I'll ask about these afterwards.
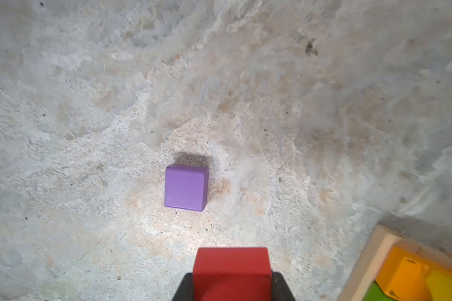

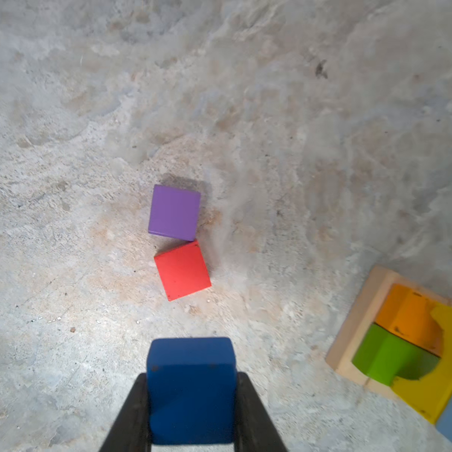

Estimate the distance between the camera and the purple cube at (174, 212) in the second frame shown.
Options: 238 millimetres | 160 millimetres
160 millimetres
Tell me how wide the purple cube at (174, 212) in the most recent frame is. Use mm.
31 millimetres.
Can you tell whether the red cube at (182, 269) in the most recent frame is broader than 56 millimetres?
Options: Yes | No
No
